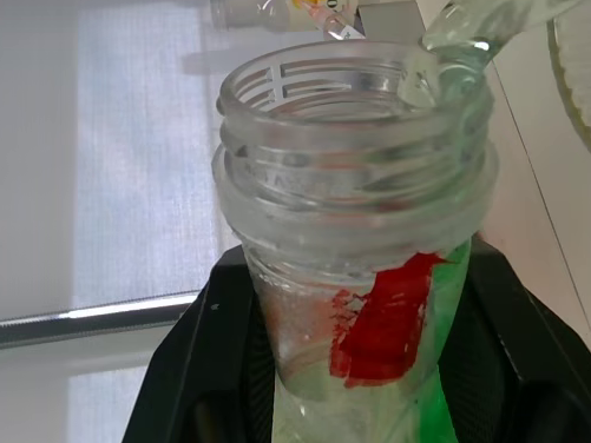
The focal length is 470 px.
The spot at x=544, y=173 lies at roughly 25.4 cm from the camera.
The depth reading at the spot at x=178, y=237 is 79.6 cm.
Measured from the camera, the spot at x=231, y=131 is 6.1 cm away.
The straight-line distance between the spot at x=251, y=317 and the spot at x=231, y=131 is 2.6 cm.
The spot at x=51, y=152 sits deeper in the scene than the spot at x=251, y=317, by 74.4 cm.
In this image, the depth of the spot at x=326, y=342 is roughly 6.5 cm.
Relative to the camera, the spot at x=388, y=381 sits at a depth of 6.7 cm.
